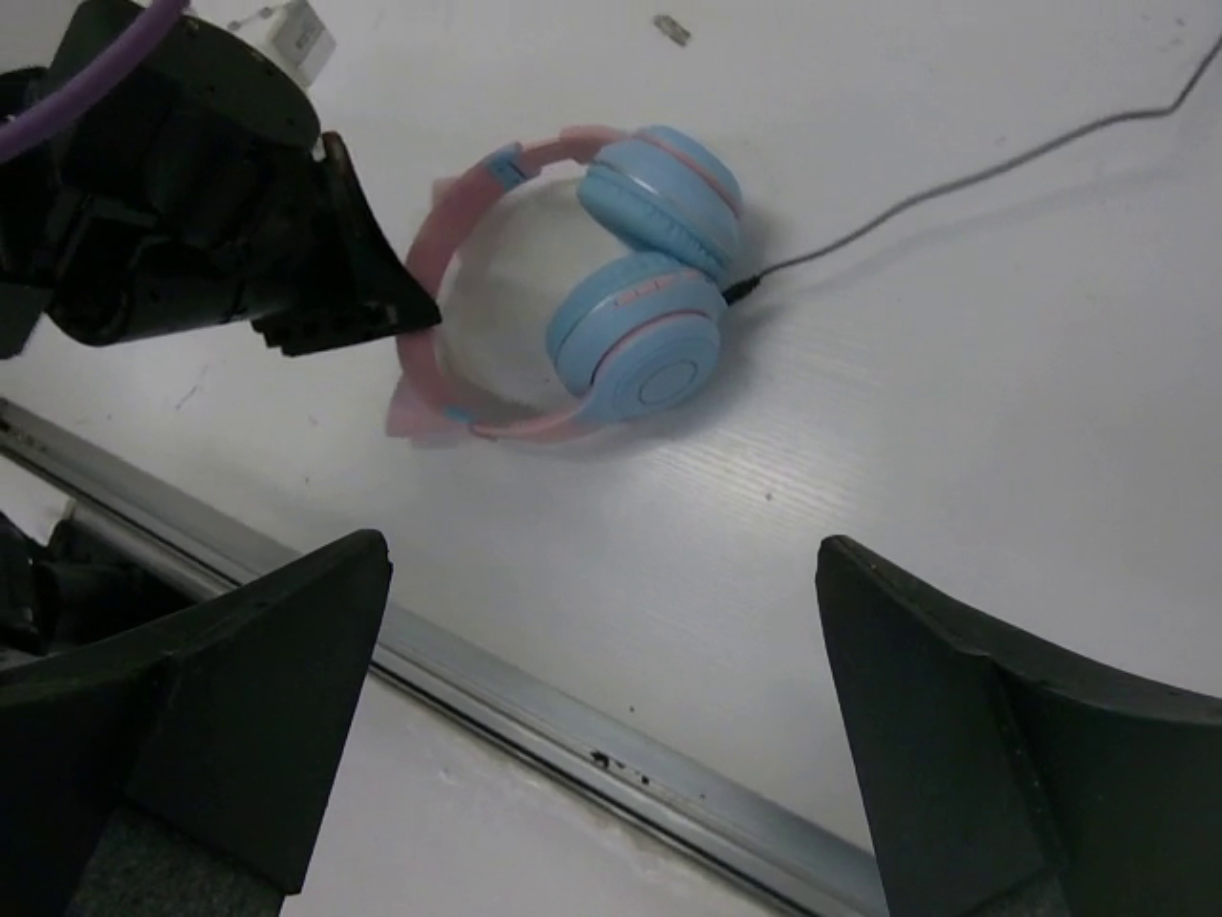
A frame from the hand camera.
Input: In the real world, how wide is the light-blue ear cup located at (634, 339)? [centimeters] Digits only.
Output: 8.5
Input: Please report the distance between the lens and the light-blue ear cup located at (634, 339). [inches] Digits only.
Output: 13.4
